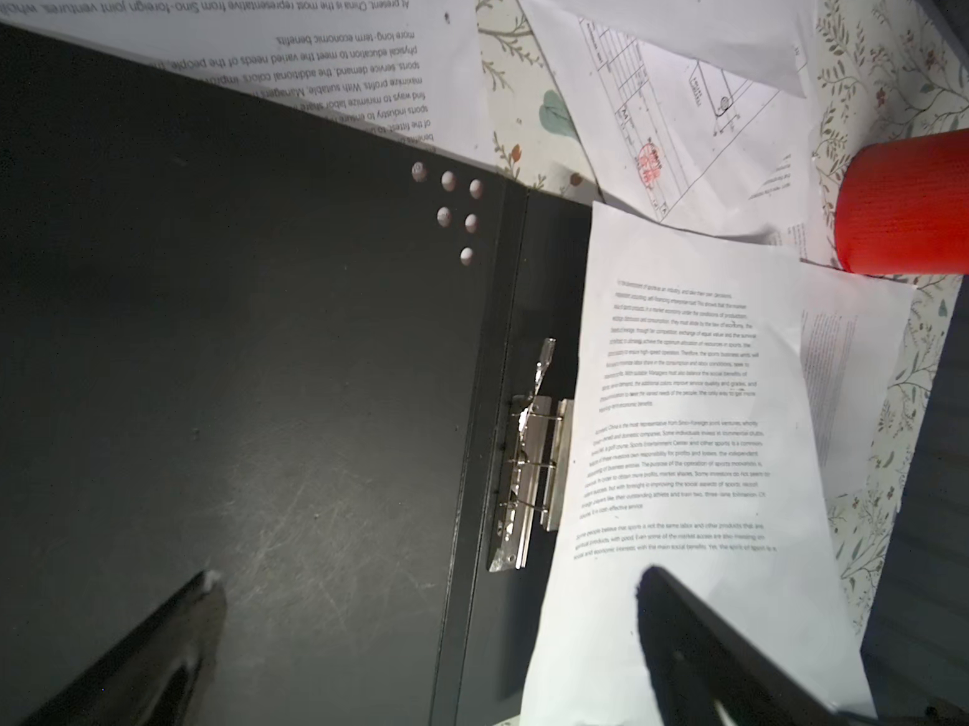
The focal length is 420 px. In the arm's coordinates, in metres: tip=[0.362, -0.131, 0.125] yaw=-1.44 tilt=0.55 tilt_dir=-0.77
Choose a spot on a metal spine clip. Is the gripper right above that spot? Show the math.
Metal spine clip: at (539, 426)
Going straight down, the gripper lands at: (324, 444)
Error right in the picture: about 0.122 m
Error up in the picture: about -0.009 m (measured in the arm's xy plane; from this camera angle, the point appears above the landing spot)
Picture right, in the arm's axes = (cos(yaw), sin(yaw)) = (cos(-1.44), sin(-1.44)) = (0.130, -0.991)
Picture up, in the arm's axes = (-sin(yaw), cos(yaw)) = (0.991, 0.130)
Move = error right * picture right + error up * picture up = 0.122 * (0.130, -0.991) + (-0.009) * (0.991, 0.130) = (0.007, -0.122) m
New position = tip + move = (0.362, -0.131) + (0.007, -0.122) = (0.369, -0.253) m
Distance to move = sqrt(0.007^2 + (-0.122)^2) = 0.122 m
Lined up (within 0.02 m)? 0.122 >= 0.02, so no
